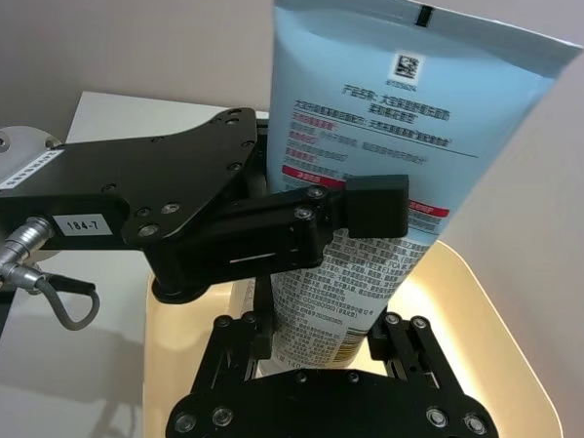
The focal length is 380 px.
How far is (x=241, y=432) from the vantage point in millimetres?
105

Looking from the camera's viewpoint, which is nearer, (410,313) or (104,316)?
(104,316)

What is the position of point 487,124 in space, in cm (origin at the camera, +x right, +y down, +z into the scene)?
(5.0, -2.4, 9.7)

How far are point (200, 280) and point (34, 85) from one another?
0.701 m

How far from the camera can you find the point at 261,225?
0.113m

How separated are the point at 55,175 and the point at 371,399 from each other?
12.8 cm

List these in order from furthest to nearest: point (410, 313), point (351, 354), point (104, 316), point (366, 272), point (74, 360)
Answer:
1. point (410, 313)
2. point (104, 316)
3. point (74, 360)
4. point (351, 354)
5. point (366, 272)

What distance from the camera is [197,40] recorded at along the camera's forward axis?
59.1cm

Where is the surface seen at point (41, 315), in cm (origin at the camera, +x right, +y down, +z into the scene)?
(-25.4, 9.8, 38.8)

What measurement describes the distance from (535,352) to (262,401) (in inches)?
15.10

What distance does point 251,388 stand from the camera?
0.118 meters

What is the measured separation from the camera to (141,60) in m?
0.610

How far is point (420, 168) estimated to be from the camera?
0.110 meters

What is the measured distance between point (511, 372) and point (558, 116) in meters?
0.258

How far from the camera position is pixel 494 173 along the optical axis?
44.3 centimetres

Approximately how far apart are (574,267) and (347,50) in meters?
0.370

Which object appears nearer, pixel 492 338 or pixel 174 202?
pixel 174 202

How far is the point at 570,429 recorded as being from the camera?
35.1 cm

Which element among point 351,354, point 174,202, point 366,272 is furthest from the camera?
point 351,354

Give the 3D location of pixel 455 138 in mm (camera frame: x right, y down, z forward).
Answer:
(44, -22, 101)

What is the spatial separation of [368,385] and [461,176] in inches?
2.71

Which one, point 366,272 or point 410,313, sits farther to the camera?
point 410,313

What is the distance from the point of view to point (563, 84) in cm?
36.5
